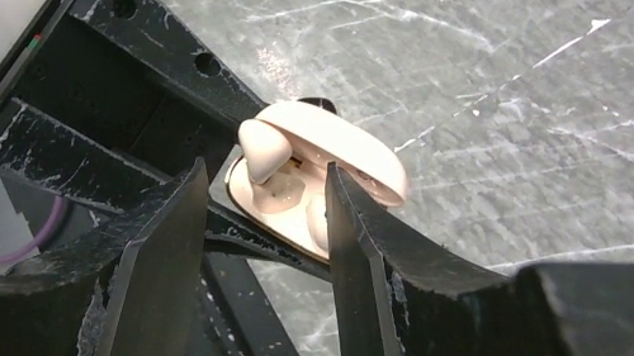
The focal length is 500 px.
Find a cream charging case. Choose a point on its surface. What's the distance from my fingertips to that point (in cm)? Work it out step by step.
Where the fingertips would meet: at (263, 178), depth ≈ 14.9 cm
Cream charging case: at (321, 138), depth ≈ 14.9 cm
Ahead = object depth − fingertip depth = 14.9 − 14.9 = 0.0 cm
Right of the fingertips ≈ 1.7 cm
Down from the fingertips ≈ -1.2 cm
Total distance = √(ahead² + right² + down²) = √(0.0² + 1.7² + (-1.2)²) = 2.1 cm
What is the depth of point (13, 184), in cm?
47.4
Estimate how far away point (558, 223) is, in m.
0.436
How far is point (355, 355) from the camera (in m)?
0.090
